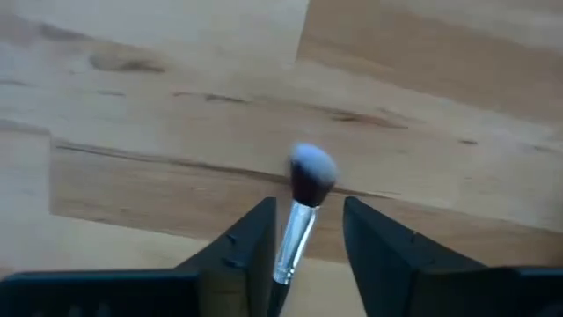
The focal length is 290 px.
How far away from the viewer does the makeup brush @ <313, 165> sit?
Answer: The depth is 143 mm.
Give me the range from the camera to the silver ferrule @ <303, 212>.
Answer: I'd say 144 mm.
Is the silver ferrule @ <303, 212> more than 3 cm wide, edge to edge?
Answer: No
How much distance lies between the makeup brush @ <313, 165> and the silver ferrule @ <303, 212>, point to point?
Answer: Around 24 mm.
